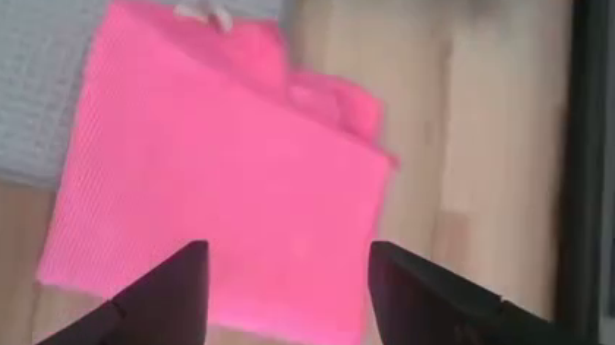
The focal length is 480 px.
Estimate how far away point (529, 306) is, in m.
0.314
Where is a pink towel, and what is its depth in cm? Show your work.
Location: (220, 227)
Edge pixels: (73, 134), (381, 205)
Size in the image = √((381 − 73)² + (205 − 134)²) = 316 px
Real size ≈ 18.0 cm
Distance = focal length × real size ÷ size in the image = 480 × 18.0 ÷ 316 = 27.3 cm
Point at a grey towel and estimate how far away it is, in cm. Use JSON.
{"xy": [25, 29], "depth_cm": 24.8}
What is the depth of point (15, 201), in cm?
24.1
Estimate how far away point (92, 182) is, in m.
0.247
